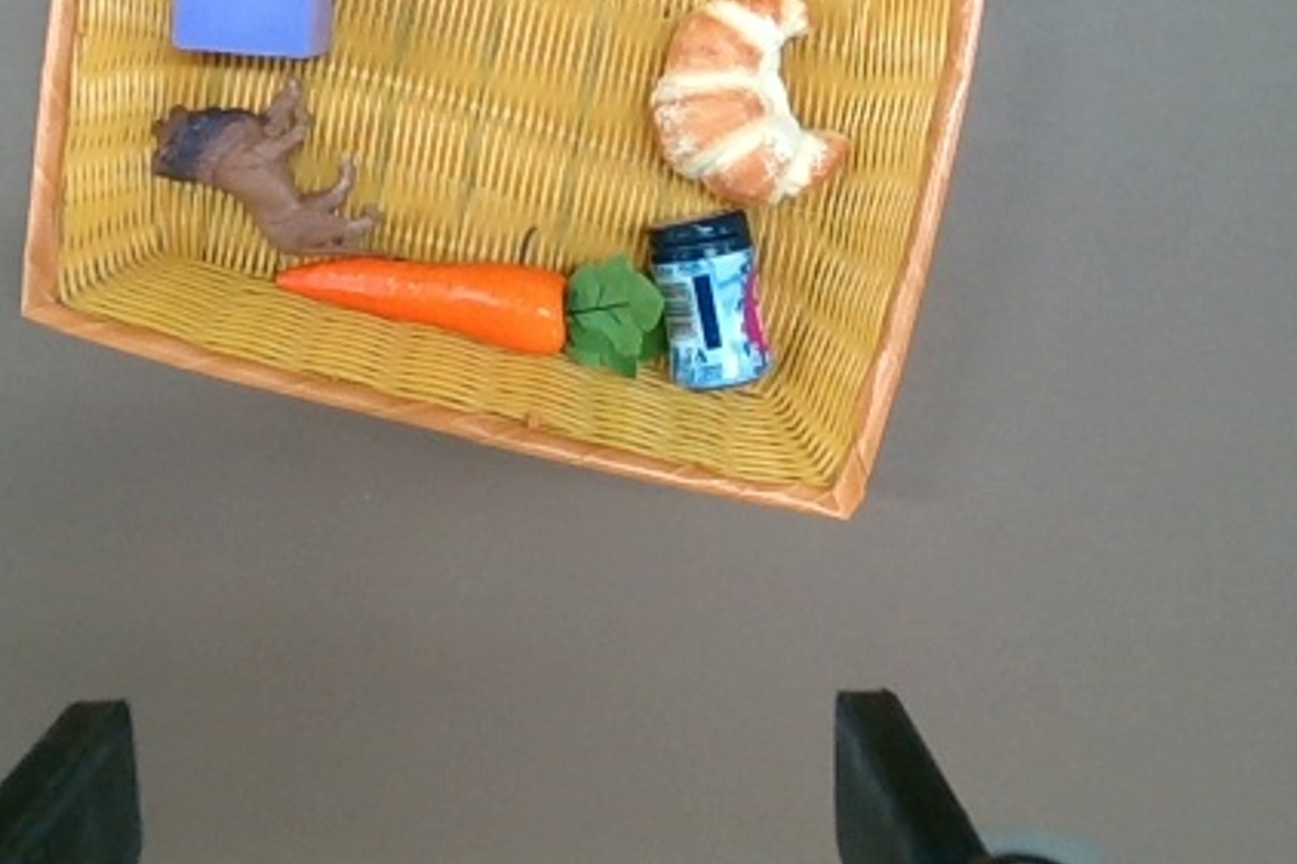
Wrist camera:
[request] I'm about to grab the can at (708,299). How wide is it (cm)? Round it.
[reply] 4 cm
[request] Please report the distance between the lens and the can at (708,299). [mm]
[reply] 539 mm
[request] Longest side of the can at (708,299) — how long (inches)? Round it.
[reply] 3 in
